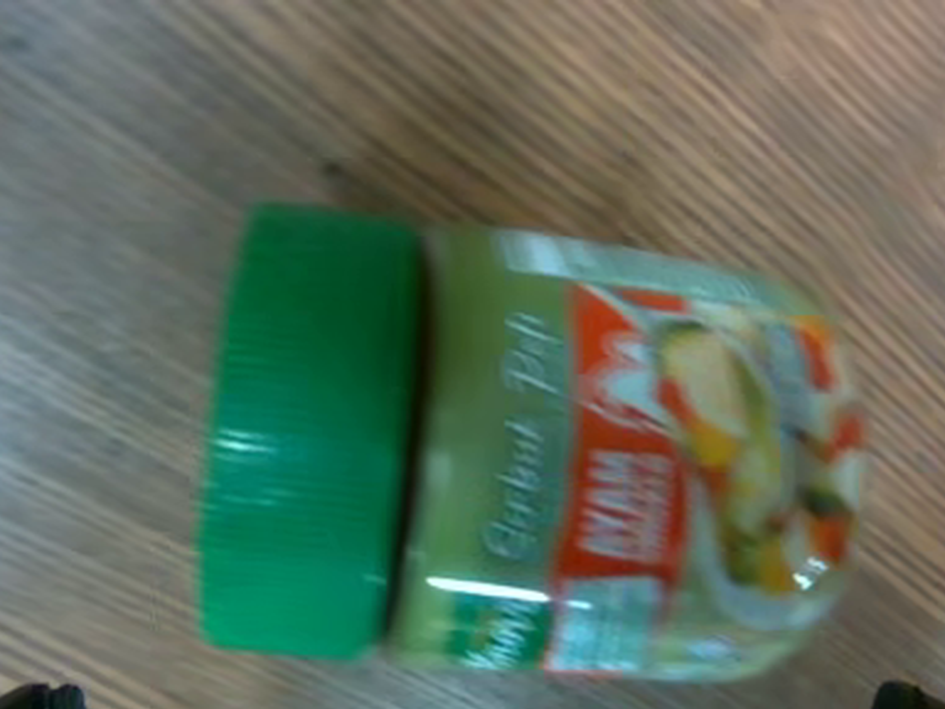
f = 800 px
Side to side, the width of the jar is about 2in.
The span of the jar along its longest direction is 3in.
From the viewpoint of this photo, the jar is 4in away.
